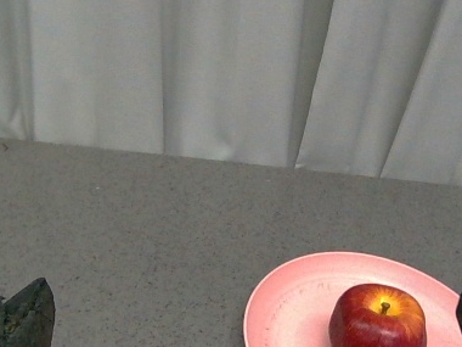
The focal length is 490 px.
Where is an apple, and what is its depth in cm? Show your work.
Position in the image: (378, 339)
Edges: (328, 336), (426, 336)
Size in the image = 426 - 328 = 98 px
True size ≈ 7.3 cm
Distance = focal length * true size / size in the image = 490 * 7.3 / 98 = 36.5 cm
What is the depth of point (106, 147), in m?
0.748
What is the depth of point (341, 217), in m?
0.625
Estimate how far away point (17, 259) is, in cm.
52.7
